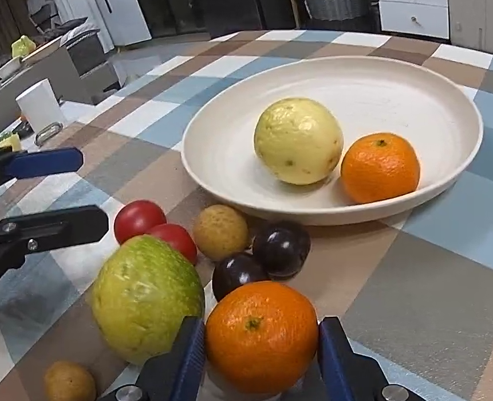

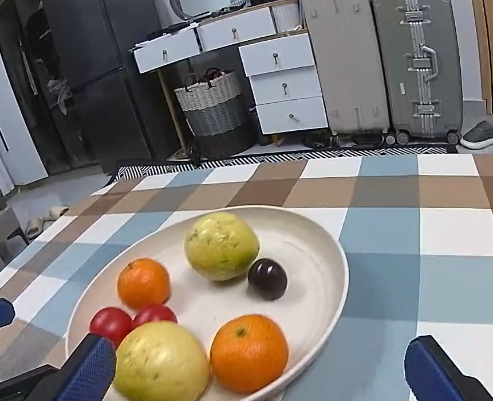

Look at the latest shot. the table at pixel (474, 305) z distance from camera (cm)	17.5
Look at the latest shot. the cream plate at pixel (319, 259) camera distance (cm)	24.1
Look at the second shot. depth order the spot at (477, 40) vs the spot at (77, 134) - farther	spot at (77, 134)
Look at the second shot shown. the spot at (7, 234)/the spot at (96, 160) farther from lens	spot at (96, 160)
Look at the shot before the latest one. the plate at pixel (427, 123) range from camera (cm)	22.3
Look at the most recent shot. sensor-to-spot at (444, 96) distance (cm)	143.2
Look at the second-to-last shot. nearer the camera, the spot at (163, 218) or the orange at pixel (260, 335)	orange at pixel (260, 335)
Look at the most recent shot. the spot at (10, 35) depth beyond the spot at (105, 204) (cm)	198.5
